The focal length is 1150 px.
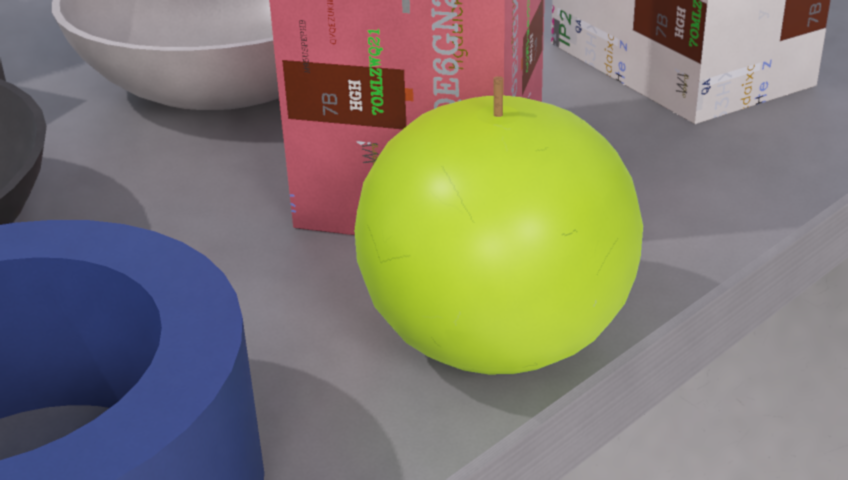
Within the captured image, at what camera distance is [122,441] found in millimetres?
229

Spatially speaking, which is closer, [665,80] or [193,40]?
[665,80]

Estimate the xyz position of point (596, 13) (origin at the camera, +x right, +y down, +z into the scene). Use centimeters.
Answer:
(7.2, -9.4, 47.8)

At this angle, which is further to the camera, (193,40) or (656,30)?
(193,40)

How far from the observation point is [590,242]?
281mm

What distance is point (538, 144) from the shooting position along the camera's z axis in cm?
28.5

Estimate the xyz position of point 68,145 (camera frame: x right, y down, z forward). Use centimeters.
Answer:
(-13.7, -3.7, 44.5)

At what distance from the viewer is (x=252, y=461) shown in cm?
26.8

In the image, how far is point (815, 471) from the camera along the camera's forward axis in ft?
3.894

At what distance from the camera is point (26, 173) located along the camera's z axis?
341 millimetres

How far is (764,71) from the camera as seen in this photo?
1.473 feet

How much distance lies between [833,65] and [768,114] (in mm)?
59

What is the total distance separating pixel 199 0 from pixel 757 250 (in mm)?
283

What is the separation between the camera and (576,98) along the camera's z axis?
46.7 cm

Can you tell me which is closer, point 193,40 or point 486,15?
point 486,15

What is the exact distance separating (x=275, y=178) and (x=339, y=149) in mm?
59

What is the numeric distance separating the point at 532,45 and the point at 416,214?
122mm

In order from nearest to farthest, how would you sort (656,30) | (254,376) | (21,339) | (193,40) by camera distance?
(21,339) < (254,376) < (656,30) < (193,40)

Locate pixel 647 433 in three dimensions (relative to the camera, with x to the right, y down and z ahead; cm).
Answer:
(24.1, 20.9, 124.3)

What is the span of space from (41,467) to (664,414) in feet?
3.637

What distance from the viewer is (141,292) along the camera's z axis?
0.910 feet

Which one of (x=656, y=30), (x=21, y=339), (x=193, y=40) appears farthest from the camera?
(x=193, y=40)

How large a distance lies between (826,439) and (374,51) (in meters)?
1.024
